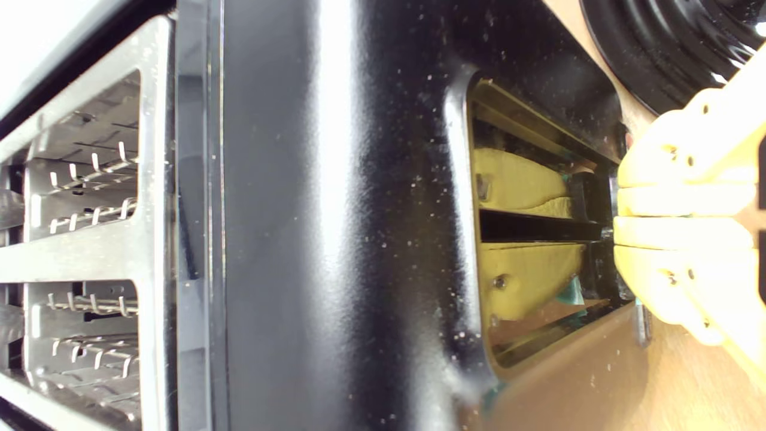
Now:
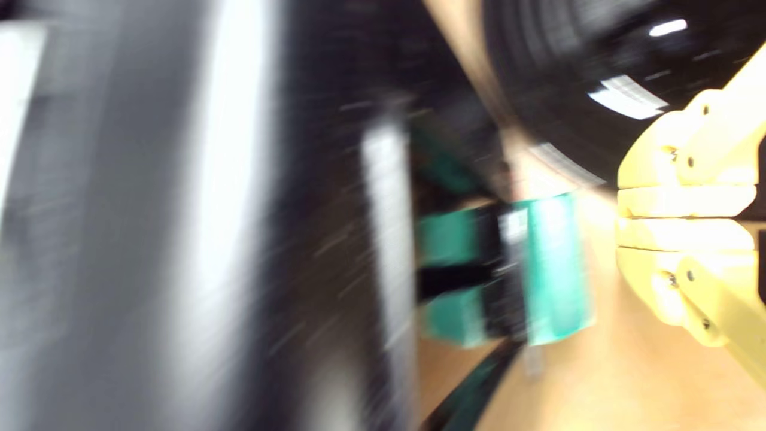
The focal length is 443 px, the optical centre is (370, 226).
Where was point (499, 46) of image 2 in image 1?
out of view
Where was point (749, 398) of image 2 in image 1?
out of view
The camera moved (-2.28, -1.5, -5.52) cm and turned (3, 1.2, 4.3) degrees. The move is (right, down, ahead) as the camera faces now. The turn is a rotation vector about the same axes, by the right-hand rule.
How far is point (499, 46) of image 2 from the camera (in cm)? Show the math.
Match in image 1: out of view, so can't triangulate
Estimated depth ≈ 31.8 cm
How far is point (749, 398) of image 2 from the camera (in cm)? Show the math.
Match in image 1: out of view, so can't triangulate
Estimated depth ≈ 26.5 cm
